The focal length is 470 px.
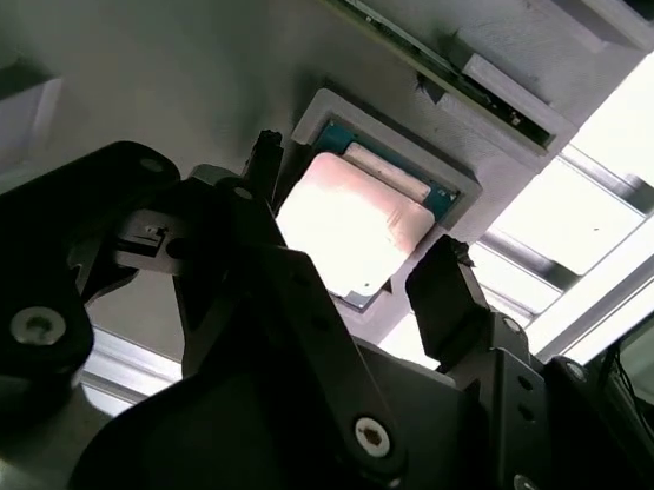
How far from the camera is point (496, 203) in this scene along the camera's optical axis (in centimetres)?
15.6

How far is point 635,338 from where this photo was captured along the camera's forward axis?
110.3cm

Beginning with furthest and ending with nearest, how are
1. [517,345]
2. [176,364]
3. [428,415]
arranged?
[176,364] → [517,345] → [428,415]

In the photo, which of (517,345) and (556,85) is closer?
(517,345)

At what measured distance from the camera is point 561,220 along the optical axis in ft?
0.55

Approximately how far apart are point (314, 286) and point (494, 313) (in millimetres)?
55

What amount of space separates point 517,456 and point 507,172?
0.10 meters

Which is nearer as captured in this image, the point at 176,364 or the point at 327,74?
the point at 327,74

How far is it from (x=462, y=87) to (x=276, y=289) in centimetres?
7.1

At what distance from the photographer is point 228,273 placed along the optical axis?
9.5 cm

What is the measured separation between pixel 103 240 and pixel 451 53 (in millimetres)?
99

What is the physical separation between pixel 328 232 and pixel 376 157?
0.03 m

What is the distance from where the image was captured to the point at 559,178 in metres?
0.16

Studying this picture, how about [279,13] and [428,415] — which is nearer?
[428,415]

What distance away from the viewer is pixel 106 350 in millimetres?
210

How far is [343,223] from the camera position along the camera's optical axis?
0.14 metres

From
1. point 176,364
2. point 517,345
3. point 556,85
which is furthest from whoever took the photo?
point 176,364

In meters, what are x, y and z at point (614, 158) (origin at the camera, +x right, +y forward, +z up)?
(0.095, 0.153, 0.029)

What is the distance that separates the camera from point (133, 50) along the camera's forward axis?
134 millimetres

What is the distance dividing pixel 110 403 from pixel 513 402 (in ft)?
0.67

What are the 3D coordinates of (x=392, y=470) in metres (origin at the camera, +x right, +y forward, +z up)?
(0.009, 0.061, -0.029)

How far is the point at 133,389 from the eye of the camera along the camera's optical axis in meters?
0.22

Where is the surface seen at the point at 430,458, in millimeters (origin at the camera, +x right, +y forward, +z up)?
(16, 71, -32)
